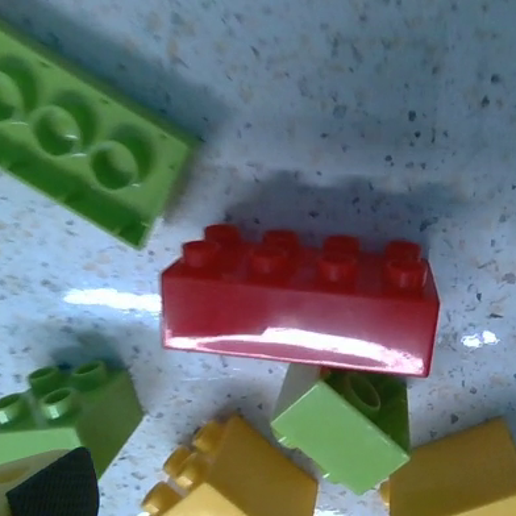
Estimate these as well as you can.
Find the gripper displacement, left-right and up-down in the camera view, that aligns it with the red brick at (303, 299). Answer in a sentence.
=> In the wrist camera view, aligning the jaws with the red brick at (303, 299) takes a move of 0.6 cm left and 1.9 cm up.
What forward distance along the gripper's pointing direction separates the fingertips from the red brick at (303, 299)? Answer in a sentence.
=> Moving straight along its axis, the tool tip reaches the level of the red brick at (303, 299) after 3.2 cm.
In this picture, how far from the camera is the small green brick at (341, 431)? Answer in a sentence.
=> The depth at the small green brick at (341, 431) is 12.7 cm.
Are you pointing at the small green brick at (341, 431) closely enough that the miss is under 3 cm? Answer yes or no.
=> yes
